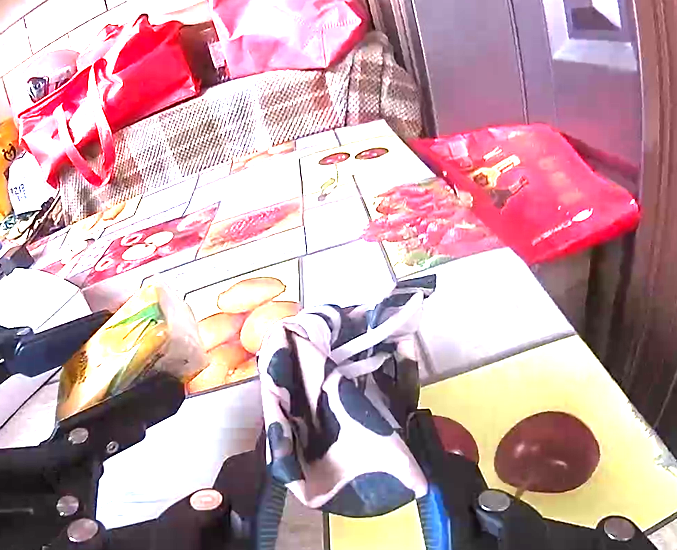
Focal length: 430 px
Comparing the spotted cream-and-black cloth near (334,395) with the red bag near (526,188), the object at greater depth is the red bag.
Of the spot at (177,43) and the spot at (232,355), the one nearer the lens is the spot at (232,355).
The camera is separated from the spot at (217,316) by 29 cm.
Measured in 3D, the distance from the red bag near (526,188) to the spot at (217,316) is 46 cm.
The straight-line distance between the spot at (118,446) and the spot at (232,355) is 13 cm.
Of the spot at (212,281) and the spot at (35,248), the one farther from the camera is the spot at (35,248).
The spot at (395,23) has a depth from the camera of 70 cm.
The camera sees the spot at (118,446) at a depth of 12 cm.
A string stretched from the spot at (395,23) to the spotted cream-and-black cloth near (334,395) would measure 80 cm.
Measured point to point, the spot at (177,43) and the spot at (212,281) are 67 cm apart.
